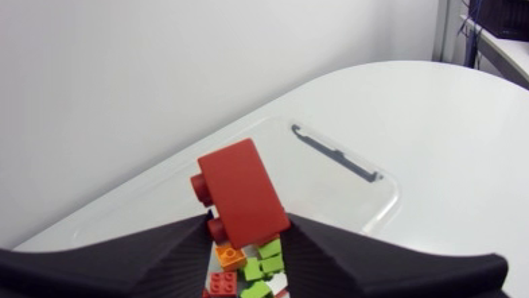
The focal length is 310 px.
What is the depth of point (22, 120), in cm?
40.9
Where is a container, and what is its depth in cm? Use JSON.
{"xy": [366, 194], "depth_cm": 29.0}
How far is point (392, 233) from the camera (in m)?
0.396
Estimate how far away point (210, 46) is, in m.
0.575
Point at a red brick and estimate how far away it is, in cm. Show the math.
Position in the image: (242, 189)
Edge pixels: (218, 150), (258, 245)
Apparent span = √((258 − 218)² + (245 − 150)²) = 103 px
True span ≈ 3.2 cm
Depth = focal length × true span / apparent span = 310 × 3.2 / 103 = 9.6 cm
